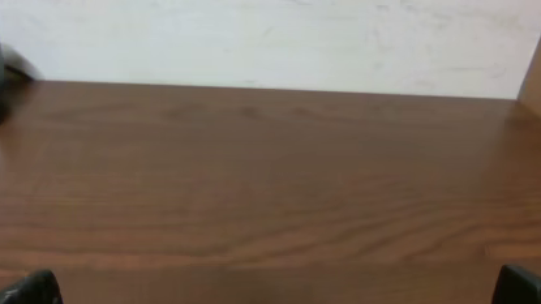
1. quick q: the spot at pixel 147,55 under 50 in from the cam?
Yep.
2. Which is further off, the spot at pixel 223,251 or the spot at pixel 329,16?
The spot at pixel 329,16, I'd say.
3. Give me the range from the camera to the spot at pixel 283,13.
Close to 22.3 in.
